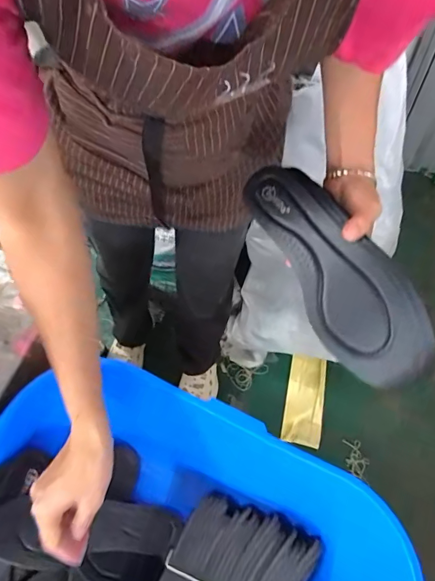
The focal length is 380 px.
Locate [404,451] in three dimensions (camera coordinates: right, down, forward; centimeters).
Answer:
(54.9, 47.4, 112.9)

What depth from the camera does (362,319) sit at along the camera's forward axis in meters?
0.37

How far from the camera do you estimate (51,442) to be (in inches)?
19.47

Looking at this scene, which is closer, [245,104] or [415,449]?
[245,104]

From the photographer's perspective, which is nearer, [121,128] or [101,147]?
[121,128]

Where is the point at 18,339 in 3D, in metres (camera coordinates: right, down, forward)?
(-0.273, 0.067, 0.524)

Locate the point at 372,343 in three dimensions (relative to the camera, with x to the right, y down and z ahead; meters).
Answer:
(0.147, 0.050, 0.365)

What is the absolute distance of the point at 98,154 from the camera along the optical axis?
0.53m

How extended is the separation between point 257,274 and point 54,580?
2.772 ft

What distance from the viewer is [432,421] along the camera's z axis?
3.791ft

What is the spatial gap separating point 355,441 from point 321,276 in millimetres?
916

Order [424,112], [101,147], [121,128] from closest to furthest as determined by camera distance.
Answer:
1. [121,128]
2. [101,147]
3. [424,112]

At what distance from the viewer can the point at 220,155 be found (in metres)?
0.49

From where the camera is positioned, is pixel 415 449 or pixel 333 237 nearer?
pixel 333 237

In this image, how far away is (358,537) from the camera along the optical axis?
0.46m

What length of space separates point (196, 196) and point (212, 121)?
147 millimetres

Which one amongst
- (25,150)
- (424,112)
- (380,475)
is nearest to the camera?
(25,150)

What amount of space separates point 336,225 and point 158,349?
96.7 centimetres

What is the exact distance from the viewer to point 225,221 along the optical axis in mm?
647

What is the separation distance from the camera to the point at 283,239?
390 mm

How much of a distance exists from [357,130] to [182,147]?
195 millimetres

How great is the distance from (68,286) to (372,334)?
0.29 meters

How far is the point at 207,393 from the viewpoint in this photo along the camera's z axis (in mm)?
1113
